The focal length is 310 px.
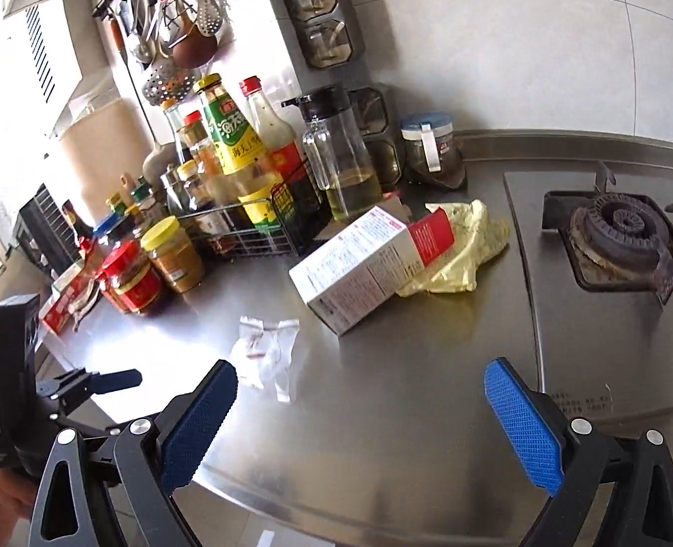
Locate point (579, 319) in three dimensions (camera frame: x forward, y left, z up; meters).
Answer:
(0.198, -0.206, -0.039)

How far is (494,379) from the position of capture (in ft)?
0.316

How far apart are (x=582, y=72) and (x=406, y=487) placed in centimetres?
64.2

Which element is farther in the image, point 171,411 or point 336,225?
point 336,225

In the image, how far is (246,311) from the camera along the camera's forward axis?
1.210ft

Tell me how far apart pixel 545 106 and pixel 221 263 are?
0.637 m

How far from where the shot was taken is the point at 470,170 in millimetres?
475

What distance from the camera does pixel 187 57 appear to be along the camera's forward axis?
35.5cm

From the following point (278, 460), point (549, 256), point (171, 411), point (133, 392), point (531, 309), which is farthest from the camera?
point (133, 392)

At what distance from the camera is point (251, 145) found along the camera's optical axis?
349 mm

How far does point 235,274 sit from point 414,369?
310 mm

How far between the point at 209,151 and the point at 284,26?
23.0cm

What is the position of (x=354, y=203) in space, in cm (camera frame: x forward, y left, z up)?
(41.1, -2.4, 9.6)

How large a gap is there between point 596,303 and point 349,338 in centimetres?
23.9

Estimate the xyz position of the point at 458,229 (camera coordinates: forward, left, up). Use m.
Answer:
(0.306, -0.130, 0.048)

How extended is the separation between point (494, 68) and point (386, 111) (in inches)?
8.55

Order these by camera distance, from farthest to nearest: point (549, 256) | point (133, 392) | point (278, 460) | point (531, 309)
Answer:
point (133, 392), point (549, 256), point (531, 309), point (278, 460)

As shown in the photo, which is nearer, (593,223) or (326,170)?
(593,223)

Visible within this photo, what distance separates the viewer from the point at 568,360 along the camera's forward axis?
17.7 cm

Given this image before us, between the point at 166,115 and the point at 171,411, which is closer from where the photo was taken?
the point at 171,411

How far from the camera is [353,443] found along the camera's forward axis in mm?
205

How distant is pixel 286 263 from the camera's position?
0.420 meters

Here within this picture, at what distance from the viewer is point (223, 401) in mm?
95
